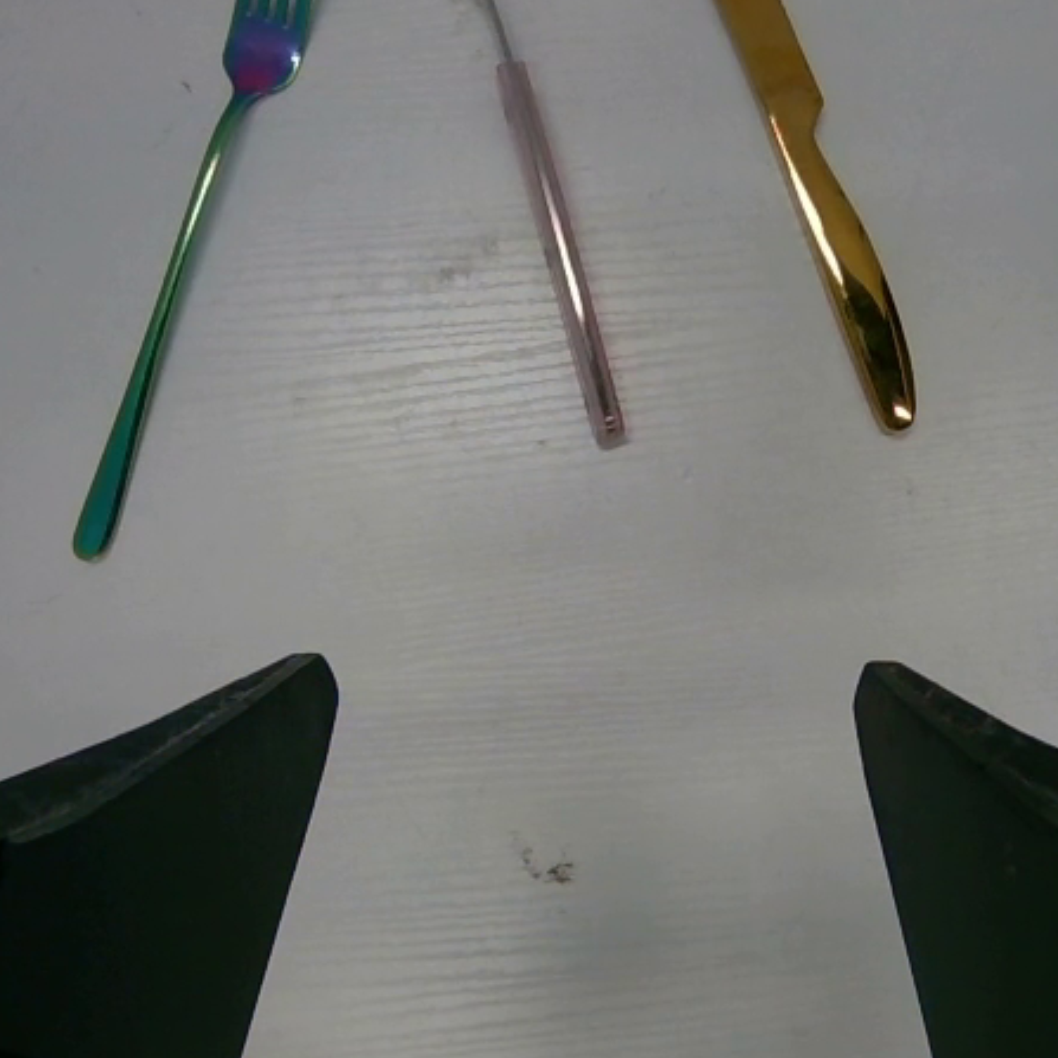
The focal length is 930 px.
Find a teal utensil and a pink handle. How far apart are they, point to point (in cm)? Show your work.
Teal utensil: at (266, 39), depth: about 28.1 cm
Pink handle: at (533, 150), depth: about 28.0 cm
Gap across the image: about 9.0 cm
Depth gap = 28.1 - 28.0 = 0.1 cm
Straight-line distance = sqrt(gap across the image^2 + depth gap^2) = sqrt(9.0^2 + 0.1^2) = 9.0 cm
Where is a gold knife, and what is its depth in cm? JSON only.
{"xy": [843, 233], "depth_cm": 27.8}
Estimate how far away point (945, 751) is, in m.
0.11
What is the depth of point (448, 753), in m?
0.28
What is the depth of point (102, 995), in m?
0.09
